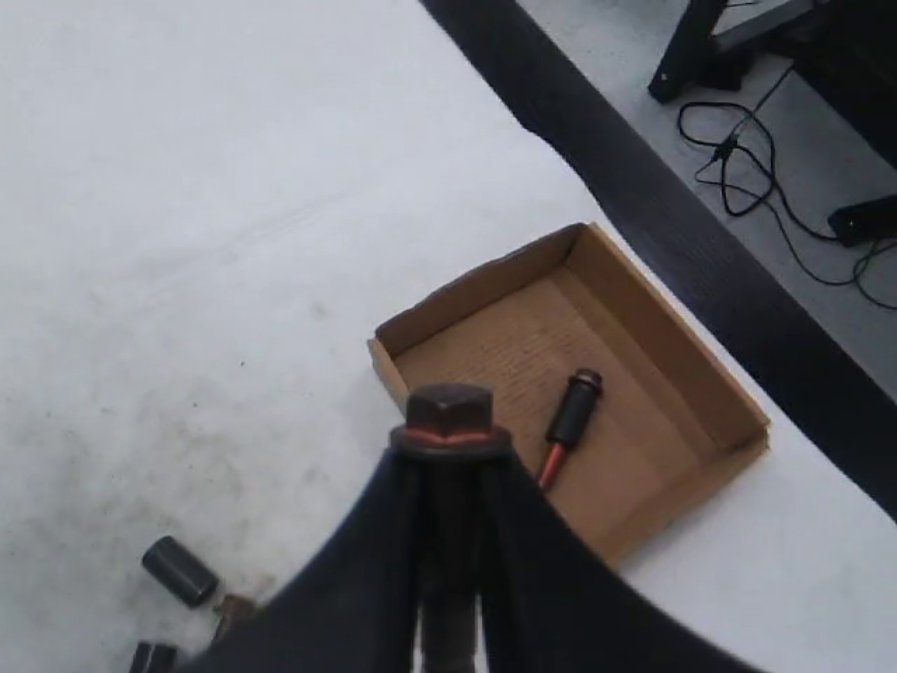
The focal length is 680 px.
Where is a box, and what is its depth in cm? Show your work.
Location: (672, 464)
Edge pixels: (464, 273), (675, 516)
Apparent span = √((675 − 464)² + (516 − 273)²) = 322 px
Actual span ≈ 16.6 cm
Depth = focal length × actual span ÷ apparent span = 680 × 16.6 ÷ 322 = 35.1 cm
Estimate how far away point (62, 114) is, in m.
0.457
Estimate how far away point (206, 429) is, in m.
0.375
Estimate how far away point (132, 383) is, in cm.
38.3
